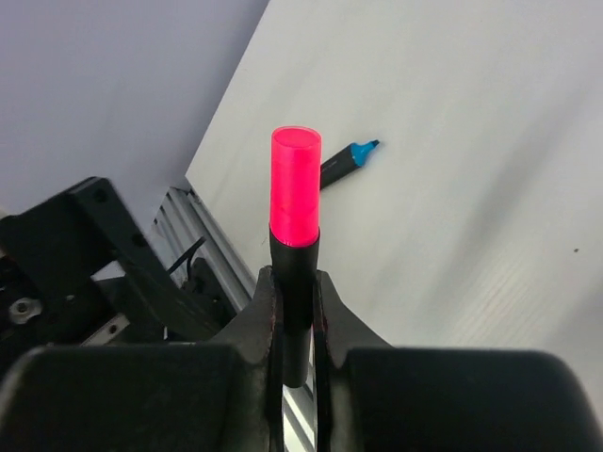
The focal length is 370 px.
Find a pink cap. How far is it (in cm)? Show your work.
Pixel: (296, 145)
Edge pixels: (293, 246), (296, 126)
Size in the image = √((296 − 293)² + (246 − 126)²) = 120 px
Real size ≈ 3.6 cm
Depth = focal length × real size / size in the image = 370 × 3.6 / 120 = 11.1 cm
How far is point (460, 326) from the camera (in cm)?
26.7
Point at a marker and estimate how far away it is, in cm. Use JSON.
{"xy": [352, 157], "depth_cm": 35.5}
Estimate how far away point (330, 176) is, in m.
0.38
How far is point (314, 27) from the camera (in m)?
0.47
